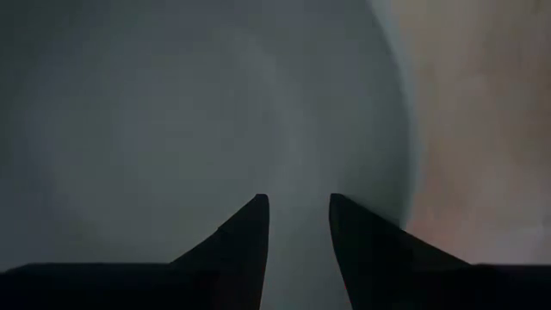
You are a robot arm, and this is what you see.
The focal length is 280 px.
Where along the depth axis is the grey bowl at (172, 129), counting from the camera? Answer: Looking through the camera, the grey bowl at (172, 129) is about 139 millimeters away.
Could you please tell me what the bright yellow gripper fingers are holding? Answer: The gripper fingers are actually black, and nothing can be seen held between them.
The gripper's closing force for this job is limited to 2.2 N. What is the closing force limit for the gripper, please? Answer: 2.2 N
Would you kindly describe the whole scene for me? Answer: The view is dim and blurry, with a smooth grey surface that has a curved edge filling most of it. A pinkish-tan surface shows along the right side. Two dark gripper fingers reach in from the bottom, with a gap between them.
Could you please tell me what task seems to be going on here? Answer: Possibly reaching toward a rounded grey object
